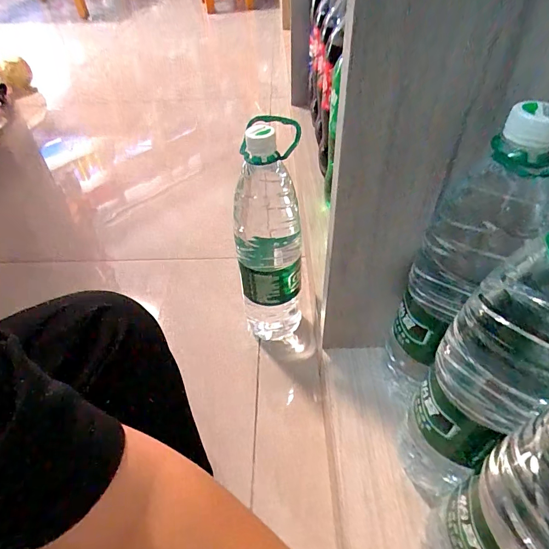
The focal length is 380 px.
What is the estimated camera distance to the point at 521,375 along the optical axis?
0.830 ft

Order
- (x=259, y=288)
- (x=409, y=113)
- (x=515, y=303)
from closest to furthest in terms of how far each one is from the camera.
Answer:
(x=515, y=303)
(x=409, y=113)
(x=259, y=288)

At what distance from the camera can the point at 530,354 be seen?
0.249 meters

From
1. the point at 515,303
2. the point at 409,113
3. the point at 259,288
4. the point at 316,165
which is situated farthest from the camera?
the point at 316,165

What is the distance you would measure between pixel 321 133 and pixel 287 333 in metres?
0.404

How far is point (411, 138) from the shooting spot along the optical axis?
31.2cm

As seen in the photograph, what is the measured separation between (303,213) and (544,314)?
0.481 meters

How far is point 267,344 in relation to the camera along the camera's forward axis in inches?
23.57

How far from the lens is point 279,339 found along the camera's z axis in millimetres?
601

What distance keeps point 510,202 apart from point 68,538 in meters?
0.412

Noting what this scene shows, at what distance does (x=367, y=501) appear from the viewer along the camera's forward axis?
1.232 feet

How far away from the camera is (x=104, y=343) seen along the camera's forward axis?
1.059 feet

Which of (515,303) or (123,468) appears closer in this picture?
(123,468)

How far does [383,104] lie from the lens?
281mm

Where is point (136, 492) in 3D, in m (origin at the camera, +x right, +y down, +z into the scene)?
(-0.080, 0.126, 0.218)

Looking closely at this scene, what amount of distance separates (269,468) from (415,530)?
0.235 metres

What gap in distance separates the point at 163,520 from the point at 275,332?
0.389m

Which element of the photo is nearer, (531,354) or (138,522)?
(138,522)

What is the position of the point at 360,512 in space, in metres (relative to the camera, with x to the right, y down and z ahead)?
(0.084, 0.233, 0.371)

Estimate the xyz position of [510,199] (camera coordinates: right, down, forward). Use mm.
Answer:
(214, -68, 342)

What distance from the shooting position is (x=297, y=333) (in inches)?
24.92

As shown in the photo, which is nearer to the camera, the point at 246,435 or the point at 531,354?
the point at 531,354

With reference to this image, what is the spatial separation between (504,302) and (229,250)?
1.787 feet
